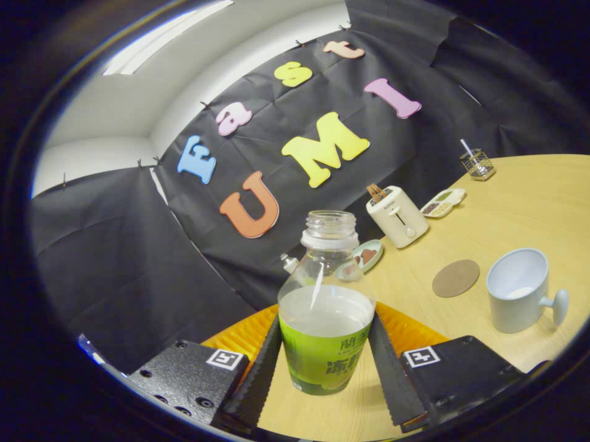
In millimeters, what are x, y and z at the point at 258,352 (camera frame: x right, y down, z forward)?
(-23, 77, 80)

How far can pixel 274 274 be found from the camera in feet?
3.02

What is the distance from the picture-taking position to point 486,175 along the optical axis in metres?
0.40

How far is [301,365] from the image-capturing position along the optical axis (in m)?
0.10

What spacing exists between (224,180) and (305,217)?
49.2cm

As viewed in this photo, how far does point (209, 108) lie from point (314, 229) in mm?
1358

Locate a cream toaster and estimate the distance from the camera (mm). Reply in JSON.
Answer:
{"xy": [397, 216], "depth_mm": 495}

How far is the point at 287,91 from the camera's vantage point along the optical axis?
83.9 centimetres

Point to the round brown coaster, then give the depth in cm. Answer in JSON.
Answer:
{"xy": [456, 277], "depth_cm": 24.7}

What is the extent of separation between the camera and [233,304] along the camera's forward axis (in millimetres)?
851

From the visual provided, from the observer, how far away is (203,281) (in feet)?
2.77

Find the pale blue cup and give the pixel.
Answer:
(519, 290)

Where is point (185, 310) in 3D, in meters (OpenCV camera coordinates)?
(-0.504, 0.438, 0.688)

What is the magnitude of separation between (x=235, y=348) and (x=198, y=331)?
838 millimetres

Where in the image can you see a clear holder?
[477,164]

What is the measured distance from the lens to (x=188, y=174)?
1060 millimetres

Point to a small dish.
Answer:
(367, 255)

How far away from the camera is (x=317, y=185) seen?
0.85 metres

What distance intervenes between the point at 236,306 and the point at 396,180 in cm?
98.4

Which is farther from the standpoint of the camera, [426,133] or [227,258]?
[227,258]

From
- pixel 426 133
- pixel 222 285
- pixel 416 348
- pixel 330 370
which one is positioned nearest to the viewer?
pixel 416 348

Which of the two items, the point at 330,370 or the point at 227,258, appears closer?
the point at 330,370

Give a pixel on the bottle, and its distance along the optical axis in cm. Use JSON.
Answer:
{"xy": [326, 307], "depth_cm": 9.9}
